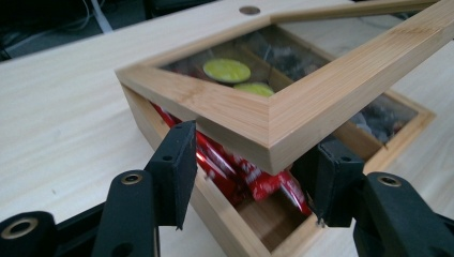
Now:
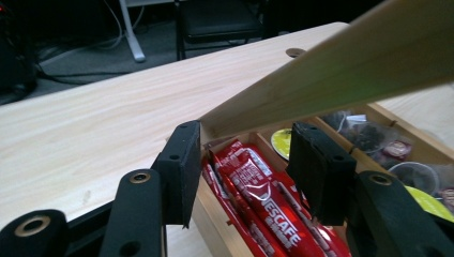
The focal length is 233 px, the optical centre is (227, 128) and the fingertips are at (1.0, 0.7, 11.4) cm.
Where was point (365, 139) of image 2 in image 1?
[286, 64]
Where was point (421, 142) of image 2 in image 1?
[328, 62]
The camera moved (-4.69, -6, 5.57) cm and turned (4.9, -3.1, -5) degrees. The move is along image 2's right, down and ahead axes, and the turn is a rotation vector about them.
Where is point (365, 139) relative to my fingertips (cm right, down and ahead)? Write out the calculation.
In image 1: (286, 64)
Lens distortion: small
Corrected for the turn = (286, 64) rotated by (-4.9, 3.1, 5) degrees = (303, 90)
Disparity in x = 303 − 365 = -62 px
Pixels from centre = 303 − 227 = 76 px
Depth = (focal length × move right − pixels from centre × move ahead) / disparity = (233 × (-4.69) − 76 × 5.57) / (-62) = (-1092.77 − 423.32) / (-62) = -1516.09 / (-62) = 24.5 cm
Right of the camera ≈ 14.7 cm
Down from the camera ≈ 1.2 cm
Offset = (right, down, depth) − fingertips = (14.7, 1.2, 24.5) − (1.0, 0.7, 11.4) = (13.7, 0.5, 13.1) cm
Between the fingers? no
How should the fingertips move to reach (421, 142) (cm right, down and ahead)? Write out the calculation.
In image 1: (328, 62)
Lens distortion: small
Corrected for the turn = (328, 62) rotated by (-4.9, 3.1, 5) degrees = (346, 91)
Disparity in x = 346 − 421 = -75 px
Pixels from centre = 346 − 227 = 119 px
Depth = (focal length × move right − pixels from centre × move ahead) / disparity = (233 × (-4.69) − 119 × 5.57) / (-75) = (-1092.77 − 662.83) / (-75) = -1755.6 / (-75) = 23.4 cm
Right of the camera ≈ 19.7 cm
Down from the camera ≈ 1.5 cm
Offset = (right, down, depth) − fingertips = (19.7, 1.5, 23.4) − (1.0, 0.7, 11.4) = (18.7, 0.8, 12.0) cm
Between the fingers? no
